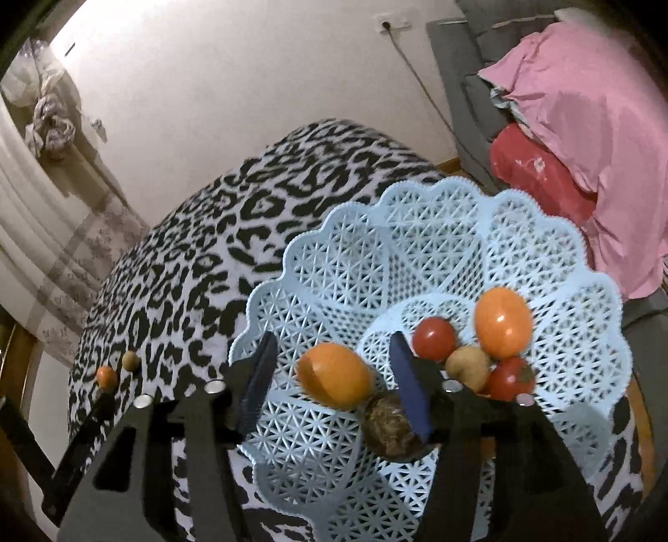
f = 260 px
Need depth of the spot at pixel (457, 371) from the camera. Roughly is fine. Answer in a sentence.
I'd estimate 5 inches.
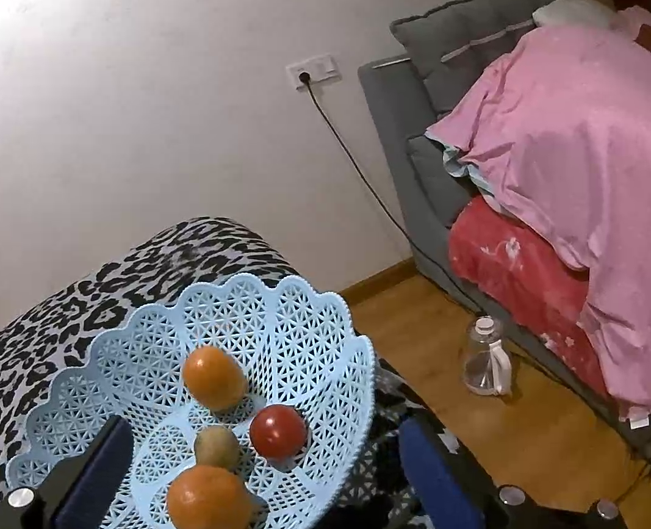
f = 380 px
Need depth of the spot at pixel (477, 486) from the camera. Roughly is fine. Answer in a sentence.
I'd estimate 3 inches.
